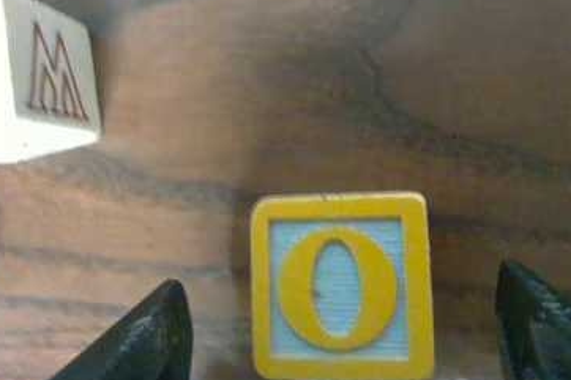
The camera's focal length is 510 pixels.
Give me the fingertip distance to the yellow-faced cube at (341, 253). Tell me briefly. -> The straight-line distance between the gripper tips and the yellow-faced cube at (341, 253) is 1.9 centimeters.
